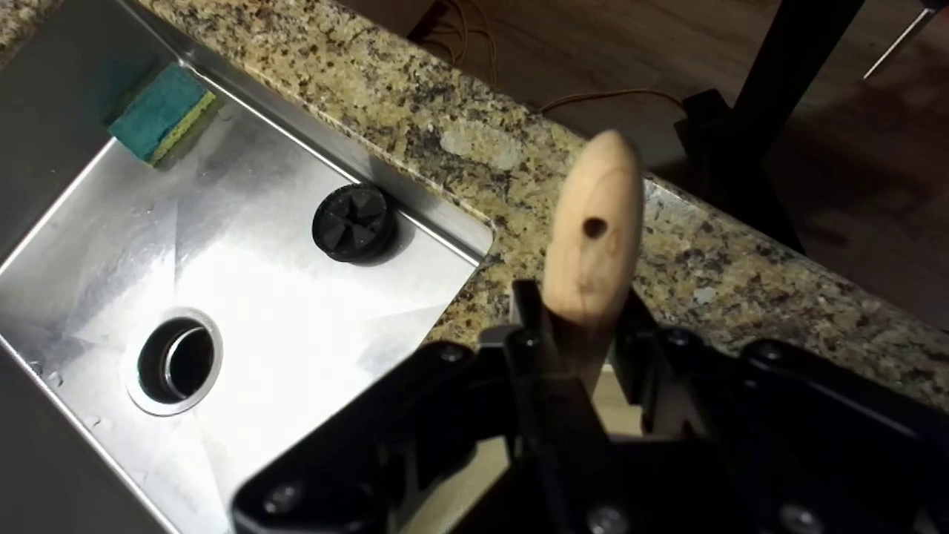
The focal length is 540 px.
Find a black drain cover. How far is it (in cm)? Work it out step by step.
Position in the image: (354, 222)
Edges: (312, 223), (397, 223)
Span in pixels = 397 − 312 = 85 px
Actual span ≈ 8.7 cm
Distance from the camera = focal length × actual span / span in pixels = 540 × 8.7 / 85 = 55.3 cm
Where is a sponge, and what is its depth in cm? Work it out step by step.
Position in the image: (163, 114)
Edges: (129, 149), (193, 78)
Span in pixels = √((193 − 129)² + (149 − 78)²) = 96 px
Actual span ≈ 11.0 cm
Distance from the camera = focal length × actual span / span in pixels = 540 × 11.0 / 96 = 61.9 cm
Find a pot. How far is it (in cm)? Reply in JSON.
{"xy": [460, 489], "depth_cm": 30.6}
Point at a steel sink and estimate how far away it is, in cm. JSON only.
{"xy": [282, 319], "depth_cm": 56.4}
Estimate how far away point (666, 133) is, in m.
1.252
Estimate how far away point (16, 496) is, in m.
0.439
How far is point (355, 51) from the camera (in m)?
0.435
